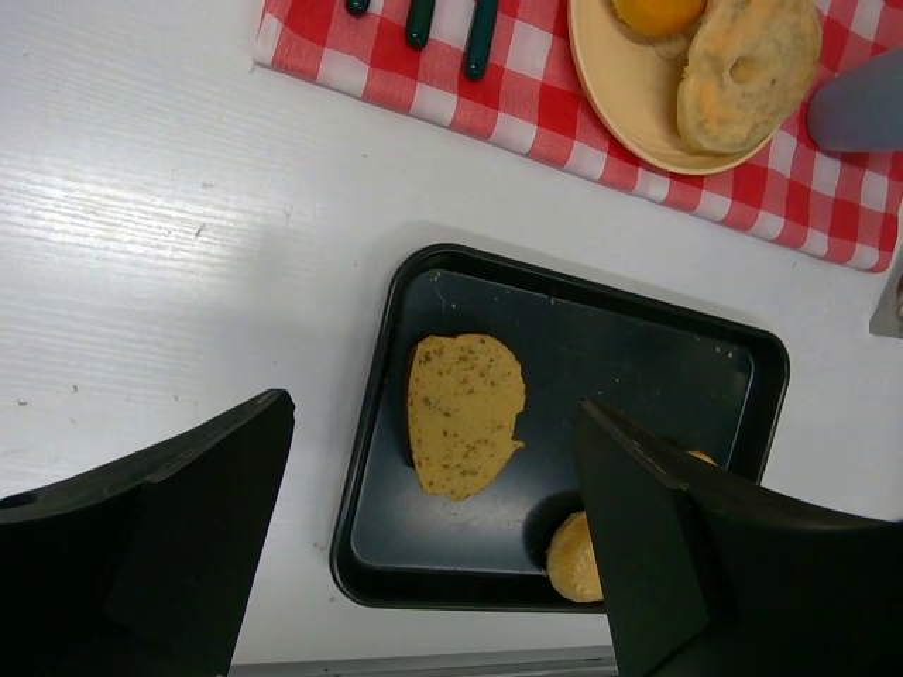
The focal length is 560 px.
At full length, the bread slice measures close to 11 centimetres.
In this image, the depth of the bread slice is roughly 36 centimetres.
